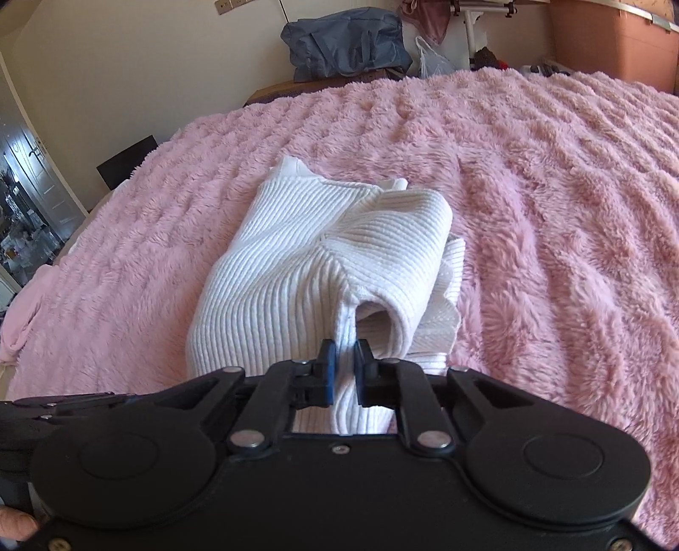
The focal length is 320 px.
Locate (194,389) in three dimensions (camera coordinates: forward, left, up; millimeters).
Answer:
(74, 39, -31)

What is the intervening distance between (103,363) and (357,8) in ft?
5.22

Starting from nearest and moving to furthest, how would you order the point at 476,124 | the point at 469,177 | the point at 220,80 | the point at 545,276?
the point at 545,276 < the point at 469,177 < the point at 476,124 < the point at 220,80

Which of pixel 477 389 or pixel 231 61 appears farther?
pixel 231 61

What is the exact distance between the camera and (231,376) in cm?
8.3

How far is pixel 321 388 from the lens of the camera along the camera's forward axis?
9.3cm

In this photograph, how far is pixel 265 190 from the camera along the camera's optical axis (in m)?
0.33

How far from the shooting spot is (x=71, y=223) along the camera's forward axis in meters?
2.11

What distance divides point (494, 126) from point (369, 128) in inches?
7.55

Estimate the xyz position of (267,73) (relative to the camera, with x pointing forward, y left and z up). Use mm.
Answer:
(1370, 381, 1048)

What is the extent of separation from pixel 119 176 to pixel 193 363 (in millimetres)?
2305

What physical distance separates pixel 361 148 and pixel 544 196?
0.798 feet

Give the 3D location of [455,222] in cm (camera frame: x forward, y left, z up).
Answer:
(27.0, -10.3, 4.7)

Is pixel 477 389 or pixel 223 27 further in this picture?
pixel 223 27

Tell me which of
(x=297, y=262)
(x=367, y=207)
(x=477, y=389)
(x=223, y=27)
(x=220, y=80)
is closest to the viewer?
(x=477, y=389)

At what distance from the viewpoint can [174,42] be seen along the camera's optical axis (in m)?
1.22

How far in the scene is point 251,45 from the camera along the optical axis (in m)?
1.26

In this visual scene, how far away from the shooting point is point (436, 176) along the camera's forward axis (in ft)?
1.04

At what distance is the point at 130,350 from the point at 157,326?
46 mm

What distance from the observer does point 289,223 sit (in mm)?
282

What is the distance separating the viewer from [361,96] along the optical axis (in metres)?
0.61

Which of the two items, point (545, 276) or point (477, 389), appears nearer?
point (477, 389)

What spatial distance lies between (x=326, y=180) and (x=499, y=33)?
1415 millimetres
